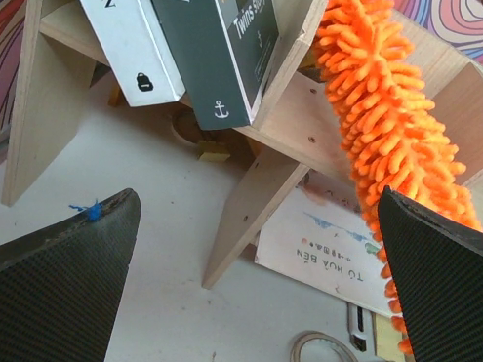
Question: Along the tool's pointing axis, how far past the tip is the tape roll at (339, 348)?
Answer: 3.8 cm

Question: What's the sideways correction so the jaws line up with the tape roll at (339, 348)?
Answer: Right by 10.2 cm

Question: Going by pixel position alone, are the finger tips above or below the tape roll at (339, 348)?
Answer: Above

